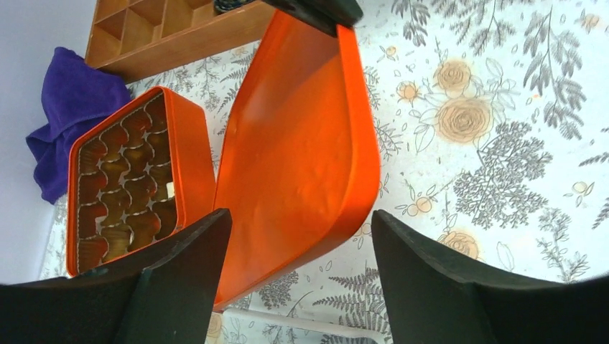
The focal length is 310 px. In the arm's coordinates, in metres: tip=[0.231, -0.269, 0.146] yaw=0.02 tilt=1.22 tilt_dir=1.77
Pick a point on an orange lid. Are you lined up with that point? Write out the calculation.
Orange lid: at (299, 175)
Spot straight below the gripper: (301, 214)
Offset right in the image ≈ 0.009 m
Offset up in the image ≈ 0.013 m
Image right, in the arm's axes = (cos(yaw), sin(yaw)) = (cos(0.02), sin(0.02)) = (1.000, 0.020)
Image up, in the arm's axes = (-sin(yaw), cos(yaw)) = (-0.020, 1.000)
Move = offset right * image right + offset up * image up = 0.009 * (1.000, 0.020) + 0.013 * (-0.020, 1.000) = (0.009, 0.013) m
New position = tip + move = (0.231, -0.269) + (0.009, 0.013) = (0.240, -0.256) m
Distance to move = sqrt(0.009^2 + 0.013^2) = 0.016 m
Lined up (within 0.02 m)? 0.016 < 0.02, so yes
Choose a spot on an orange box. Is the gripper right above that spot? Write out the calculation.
Orange box: at (142, 180)
Spot straight below the gripper: (301, 214)
Offset right in the image ≈ -0.253 m
Offset up in the image ≈ 0.073 m
Image right, in the arm's axes = (cos(yaw), sin(yaw)) = (cos(0.02), sin(0.02)) = (1.000, 0.020)
Image up, in the arm's axes = (-sin(yaw), cos(yaw)) = (-0.020, 1.000)
Move = offset right * image right + offset up * image up = -0.253 * (1.000, 0.020) + 0.073 * (-0.020, 1.000) = (-0.254, 0.068) m
New position = tip + move = (0.231, -0.269) + (-0.254, 0.068) = (-0.023, -0.201) m
Distance to move = sqrt((-0.254)^2 + 0.068^2) = 0.263 m
Lined up (within 0.02 m)? 0.263 >= 0.02, so no
